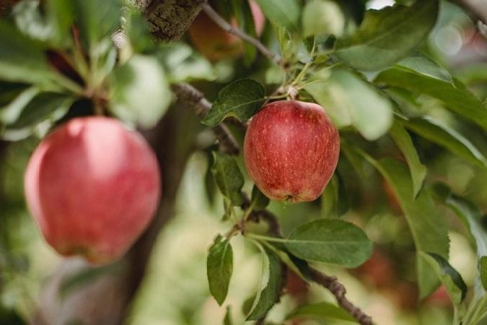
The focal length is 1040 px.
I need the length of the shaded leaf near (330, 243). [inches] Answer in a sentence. That's around 2.1 inches.
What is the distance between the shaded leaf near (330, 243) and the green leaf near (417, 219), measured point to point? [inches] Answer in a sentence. That's roughly 3.5 inches.
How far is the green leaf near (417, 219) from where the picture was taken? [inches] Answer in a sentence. That's 28.3 inches.
